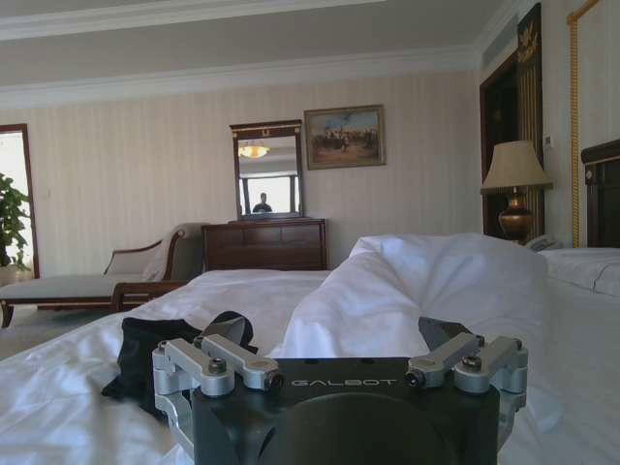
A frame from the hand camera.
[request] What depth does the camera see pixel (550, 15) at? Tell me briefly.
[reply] The camera is 7.9ft from pixel (550, 15).
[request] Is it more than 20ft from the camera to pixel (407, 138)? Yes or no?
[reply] No
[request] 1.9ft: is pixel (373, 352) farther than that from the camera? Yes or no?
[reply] No
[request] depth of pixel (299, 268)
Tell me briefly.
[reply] Around 11.5ft.
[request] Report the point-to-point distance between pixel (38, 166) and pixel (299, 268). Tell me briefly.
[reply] Somewhere around 10.5ft.
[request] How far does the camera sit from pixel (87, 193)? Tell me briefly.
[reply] It's 13.7ft away.
